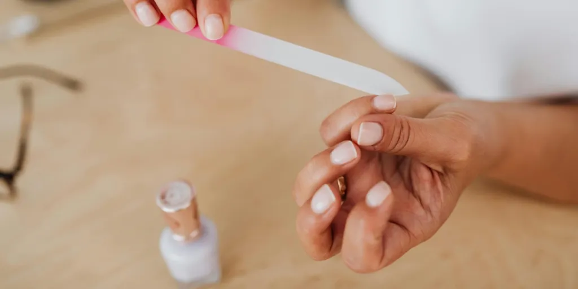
How far does the camera sit from point <520, 131>? roughly 16.8 inches
Compute the depth of the glass nail file in camera coordinates. roughly 13.9 inches
Find out if the gold bottle cap is farther than 30 inches from the camera no
How far away from the viewer does point <223, 161> sit? roughly 17.6 inches
Where along the depth axis is point <139, 160>, counting from the camera? roughly 17.6 inches
Find the distance between point <450, 196> and the camera. roughly 14.9 inches
